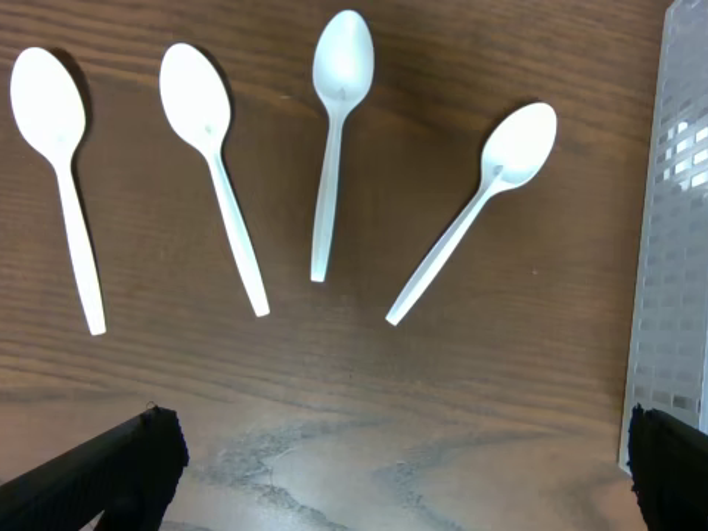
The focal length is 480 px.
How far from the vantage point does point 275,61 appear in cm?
31.2

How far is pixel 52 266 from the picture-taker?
29.6 centimetres

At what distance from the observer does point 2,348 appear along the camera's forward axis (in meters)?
0.290

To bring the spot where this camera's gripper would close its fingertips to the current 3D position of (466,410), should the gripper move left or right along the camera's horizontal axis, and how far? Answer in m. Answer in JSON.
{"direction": "right", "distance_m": 0.061}

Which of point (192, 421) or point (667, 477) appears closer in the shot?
point (667, 477)

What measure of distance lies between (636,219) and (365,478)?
0.240 metres

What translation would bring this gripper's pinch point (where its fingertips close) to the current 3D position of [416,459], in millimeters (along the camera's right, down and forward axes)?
(29, 82, 189)

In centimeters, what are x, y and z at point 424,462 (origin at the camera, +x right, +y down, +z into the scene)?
(4.2, 11.8, 28.3)

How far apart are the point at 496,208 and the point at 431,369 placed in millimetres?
110

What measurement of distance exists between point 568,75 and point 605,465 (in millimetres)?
256

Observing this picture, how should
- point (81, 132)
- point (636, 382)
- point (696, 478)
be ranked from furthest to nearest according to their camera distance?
point (81, 132), point (636, 382), point (696, 478)

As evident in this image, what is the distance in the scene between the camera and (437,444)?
0.284 meters

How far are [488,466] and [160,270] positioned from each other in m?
0.230

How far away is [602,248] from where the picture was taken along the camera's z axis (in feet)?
0.980

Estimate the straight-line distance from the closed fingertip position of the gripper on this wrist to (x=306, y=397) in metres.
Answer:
0.201

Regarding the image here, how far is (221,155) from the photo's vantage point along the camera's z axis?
12.00 inches

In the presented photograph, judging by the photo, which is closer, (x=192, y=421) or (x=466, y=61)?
(x=192, y=421)

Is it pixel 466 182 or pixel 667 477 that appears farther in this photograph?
pixel 466 182

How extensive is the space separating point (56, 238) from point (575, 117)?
1.096 ft

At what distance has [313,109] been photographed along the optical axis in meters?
0.308

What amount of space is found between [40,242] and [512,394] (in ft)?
0.970

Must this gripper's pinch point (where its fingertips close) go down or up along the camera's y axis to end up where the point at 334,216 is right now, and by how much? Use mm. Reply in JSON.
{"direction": "up", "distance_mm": 65}

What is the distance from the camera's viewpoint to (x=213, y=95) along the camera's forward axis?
0.988 ft

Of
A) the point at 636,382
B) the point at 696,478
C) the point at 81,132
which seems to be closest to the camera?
the point at 696,478

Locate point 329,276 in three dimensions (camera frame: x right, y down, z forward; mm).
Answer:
(-14, 7, 296)

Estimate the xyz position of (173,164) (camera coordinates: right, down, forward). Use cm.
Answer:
(-10.9, -6.2, 30.4)

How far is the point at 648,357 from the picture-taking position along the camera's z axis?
268 millimetres
